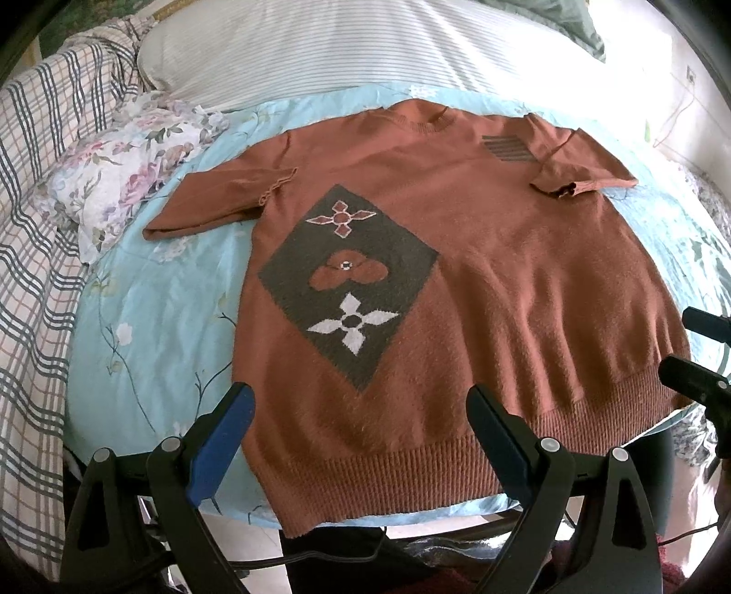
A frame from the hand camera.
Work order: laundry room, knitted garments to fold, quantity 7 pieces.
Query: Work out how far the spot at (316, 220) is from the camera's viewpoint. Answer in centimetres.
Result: It's roughly 28.5 cm from the lens.
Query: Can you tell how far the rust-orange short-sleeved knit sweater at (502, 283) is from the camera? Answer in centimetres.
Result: 21.7 cm or so.
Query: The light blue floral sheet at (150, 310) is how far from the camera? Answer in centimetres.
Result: The depth is 27.2 cm.
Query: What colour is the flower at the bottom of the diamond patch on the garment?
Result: The bottom flower is white.
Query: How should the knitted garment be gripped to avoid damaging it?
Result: Gently, without snagging the knit
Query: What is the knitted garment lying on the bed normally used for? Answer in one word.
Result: Wearing
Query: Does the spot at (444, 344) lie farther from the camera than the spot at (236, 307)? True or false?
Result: false
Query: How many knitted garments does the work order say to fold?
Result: The work order says to fold 7 pieces.
